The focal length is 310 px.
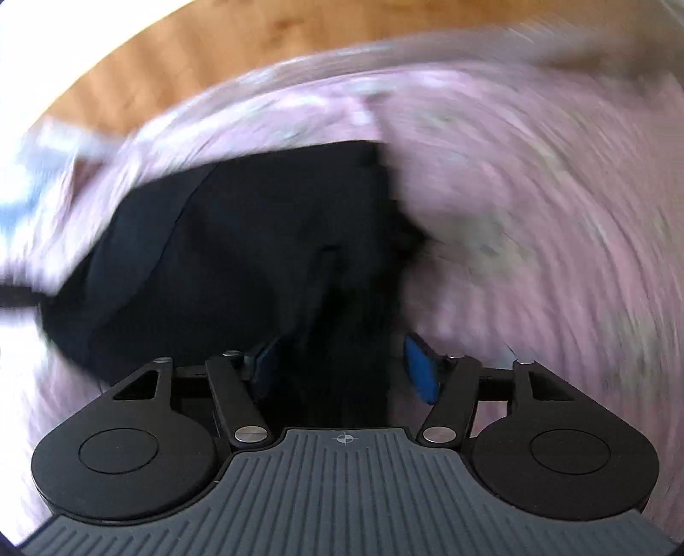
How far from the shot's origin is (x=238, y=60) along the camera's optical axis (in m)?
0.39

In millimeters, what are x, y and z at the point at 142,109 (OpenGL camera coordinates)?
(-380, 302, -433)

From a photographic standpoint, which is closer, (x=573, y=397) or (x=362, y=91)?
(x=573, y=397)

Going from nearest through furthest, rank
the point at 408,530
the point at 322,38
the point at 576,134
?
the point at 408,530 < the point at 576,134 < the point at 322,38

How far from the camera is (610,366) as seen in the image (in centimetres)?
13.1

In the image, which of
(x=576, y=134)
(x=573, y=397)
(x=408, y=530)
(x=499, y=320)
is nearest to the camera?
(x=408, y=530)

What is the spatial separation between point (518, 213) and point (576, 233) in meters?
0.05

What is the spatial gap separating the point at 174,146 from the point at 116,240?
0.26 metres

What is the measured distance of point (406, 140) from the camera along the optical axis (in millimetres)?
295

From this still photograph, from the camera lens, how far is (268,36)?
361 millimetres

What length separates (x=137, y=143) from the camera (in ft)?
1.50

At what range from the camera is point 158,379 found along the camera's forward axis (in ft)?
0.24

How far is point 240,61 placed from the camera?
15.35 inches

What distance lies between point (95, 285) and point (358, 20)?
46.1 centimetres

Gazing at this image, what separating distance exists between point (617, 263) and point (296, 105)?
1.394 feet

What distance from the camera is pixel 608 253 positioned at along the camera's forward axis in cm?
17.3

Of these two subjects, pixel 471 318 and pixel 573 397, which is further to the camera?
pixel 471 318

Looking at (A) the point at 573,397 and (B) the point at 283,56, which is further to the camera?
(B) the point at 283,56

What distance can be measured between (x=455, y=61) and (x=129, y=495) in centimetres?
51.8

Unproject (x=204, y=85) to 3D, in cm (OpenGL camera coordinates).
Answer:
(-23.8, 31.0, -41.6)

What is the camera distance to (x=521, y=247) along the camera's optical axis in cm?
19.5

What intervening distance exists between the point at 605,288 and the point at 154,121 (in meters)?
0.67

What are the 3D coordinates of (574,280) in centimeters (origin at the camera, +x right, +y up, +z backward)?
(14.9, -0.5, -17.0)
